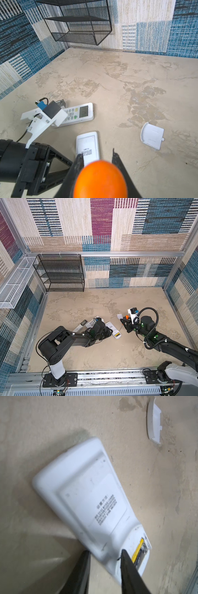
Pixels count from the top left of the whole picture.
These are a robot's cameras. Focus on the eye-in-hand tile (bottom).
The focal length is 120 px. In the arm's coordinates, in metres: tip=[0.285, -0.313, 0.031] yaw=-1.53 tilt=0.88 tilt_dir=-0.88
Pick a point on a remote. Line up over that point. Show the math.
Remote: pixel (89, 490)
Spot straight below the gripper: (103, 556)
Error right in the picture ≈ -0.018 m
Error up in the picture ≈ 0.051 m
Picture right, in the arm's axes = (cos(yaw), sin(yaw)) = (cos(-1.53), sin(-1.53)) = (0.041, -0.999)
Picture up, in the arm's axes = (-sin(yaw), cos(yaw)) = (0.999, 0.041)
Move = error right × picture right + error up × picture up = -0.018 × (0.041, -0.999) + 0.051 × (0.999, 0.041) = (0.050, 0.020) m
New position = tip + move = (0.285, -0.313) + (0.050, 0.020) = (0.335, -0.293) m
Length of the move = √(0.050² + 0.020²) = 0.054 m
Lined up already (within 0.02 m)? 0.054 ≥ 0.02, so no
